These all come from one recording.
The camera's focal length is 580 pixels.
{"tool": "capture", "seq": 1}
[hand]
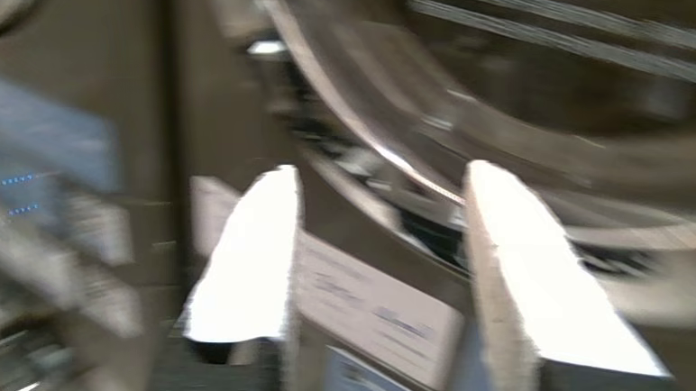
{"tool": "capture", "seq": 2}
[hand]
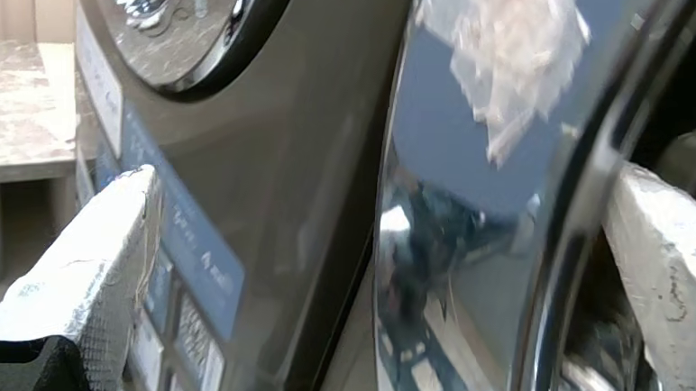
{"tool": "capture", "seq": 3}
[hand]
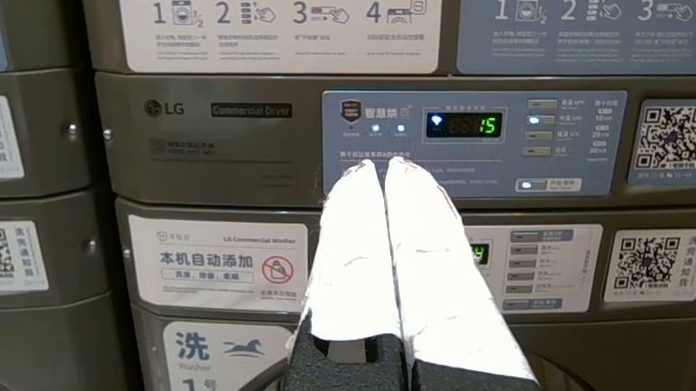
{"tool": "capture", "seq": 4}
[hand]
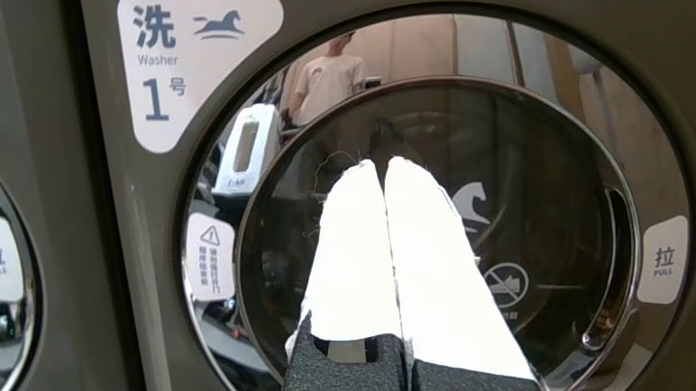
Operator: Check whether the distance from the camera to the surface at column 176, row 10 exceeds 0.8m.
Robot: no
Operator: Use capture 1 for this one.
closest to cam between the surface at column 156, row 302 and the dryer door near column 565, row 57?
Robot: the dryer door near column 565, row 57
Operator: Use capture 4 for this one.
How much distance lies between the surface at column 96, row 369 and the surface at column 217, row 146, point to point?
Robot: 0.346m
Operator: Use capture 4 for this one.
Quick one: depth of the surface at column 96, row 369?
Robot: 0.706m
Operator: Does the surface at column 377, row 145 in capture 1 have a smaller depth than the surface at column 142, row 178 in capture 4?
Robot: yes
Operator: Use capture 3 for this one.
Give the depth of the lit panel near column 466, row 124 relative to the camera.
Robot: 0.548m
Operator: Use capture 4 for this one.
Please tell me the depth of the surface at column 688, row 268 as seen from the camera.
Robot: 0.627m
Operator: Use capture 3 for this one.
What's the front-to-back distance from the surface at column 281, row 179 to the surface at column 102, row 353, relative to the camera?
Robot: 0.129m
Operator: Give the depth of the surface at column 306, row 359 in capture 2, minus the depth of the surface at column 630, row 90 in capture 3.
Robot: -0.072m
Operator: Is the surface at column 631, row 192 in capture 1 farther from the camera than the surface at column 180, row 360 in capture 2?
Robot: no
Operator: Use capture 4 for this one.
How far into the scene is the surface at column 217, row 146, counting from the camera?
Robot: 0.563m
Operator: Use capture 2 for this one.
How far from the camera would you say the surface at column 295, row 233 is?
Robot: 0.407m
